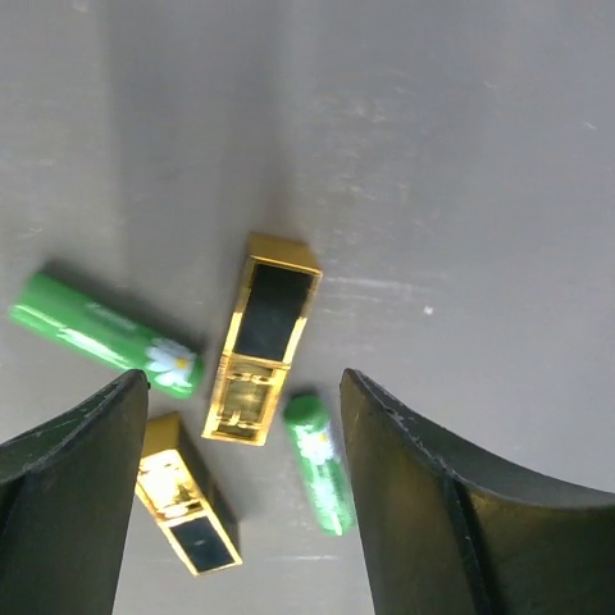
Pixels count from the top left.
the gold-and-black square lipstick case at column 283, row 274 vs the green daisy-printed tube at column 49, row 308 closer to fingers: The gold-and-black square lipstick case.
